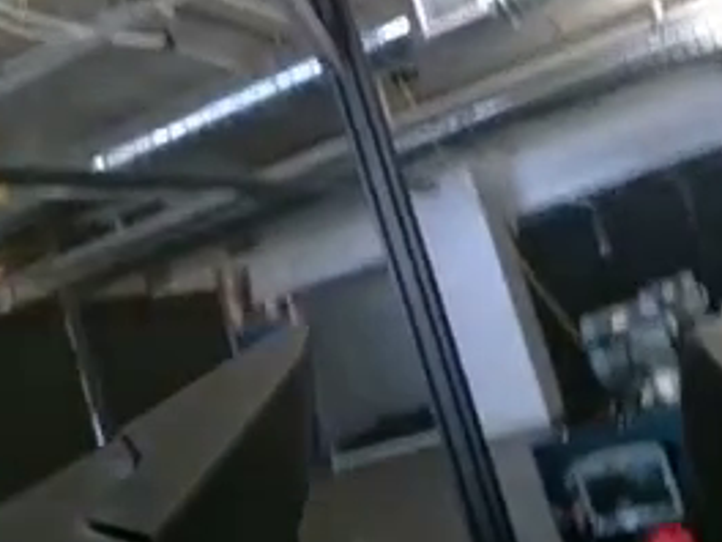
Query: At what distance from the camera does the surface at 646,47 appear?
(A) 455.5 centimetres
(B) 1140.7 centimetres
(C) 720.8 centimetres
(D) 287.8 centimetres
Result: A
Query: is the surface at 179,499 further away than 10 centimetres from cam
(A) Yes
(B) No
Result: B
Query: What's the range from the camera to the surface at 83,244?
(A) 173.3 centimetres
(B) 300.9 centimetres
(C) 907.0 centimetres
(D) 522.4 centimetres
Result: D
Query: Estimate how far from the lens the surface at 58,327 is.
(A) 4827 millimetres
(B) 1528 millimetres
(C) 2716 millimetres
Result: C
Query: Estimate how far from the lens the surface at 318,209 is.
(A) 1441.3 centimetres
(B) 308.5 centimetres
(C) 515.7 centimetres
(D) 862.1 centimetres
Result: C
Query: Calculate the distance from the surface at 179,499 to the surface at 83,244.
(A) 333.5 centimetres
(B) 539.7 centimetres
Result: B
